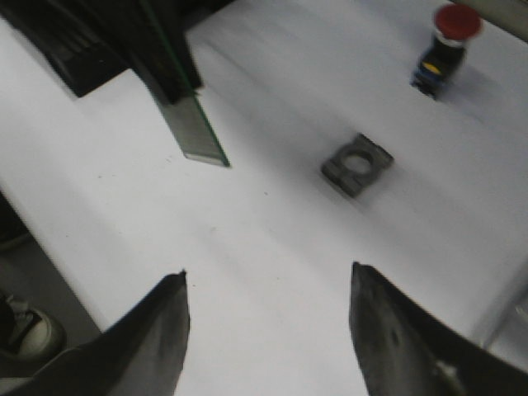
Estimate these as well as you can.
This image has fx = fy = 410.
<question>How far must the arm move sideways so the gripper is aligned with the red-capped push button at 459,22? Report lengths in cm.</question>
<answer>Right 15.9 centimeters.</answer>
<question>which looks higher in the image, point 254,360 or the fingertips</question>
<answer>The fingertips.</answer>
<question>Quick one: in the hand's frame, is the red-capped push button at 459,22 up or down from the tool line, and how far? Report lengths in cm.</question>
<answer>Up 8.0 centimeters.</answer>
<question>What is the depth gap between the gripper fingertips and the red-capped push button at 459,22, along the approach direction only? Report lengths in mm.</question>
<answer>Around 271 millimeters.</answer>
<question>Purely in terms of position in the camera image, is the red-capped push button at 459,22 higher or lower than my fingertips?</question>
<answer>Higher.</answer>
